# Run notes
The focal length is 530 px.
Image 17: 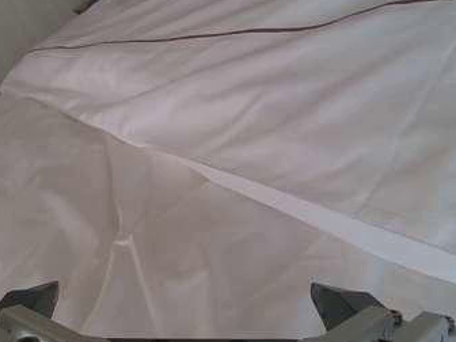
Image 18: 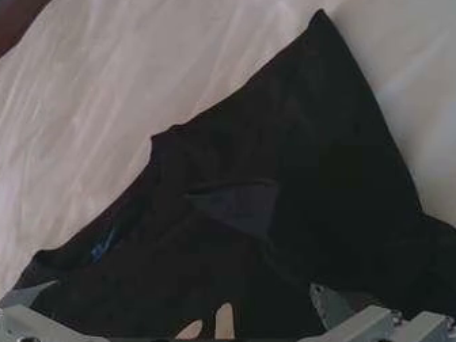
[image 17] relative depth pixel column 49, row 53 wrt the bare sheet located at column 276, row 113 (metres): 0.664
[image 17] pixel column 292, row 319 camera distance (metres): 0.363
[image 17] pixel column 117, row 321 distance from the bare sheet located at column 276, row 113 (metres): 0.223
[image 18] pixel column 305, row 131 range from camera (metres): 0.356
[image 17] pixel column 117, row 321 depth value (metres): 0.417
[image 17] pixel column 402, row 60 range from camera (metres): 0.406
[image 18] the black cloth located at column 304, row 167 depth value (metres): 0.334
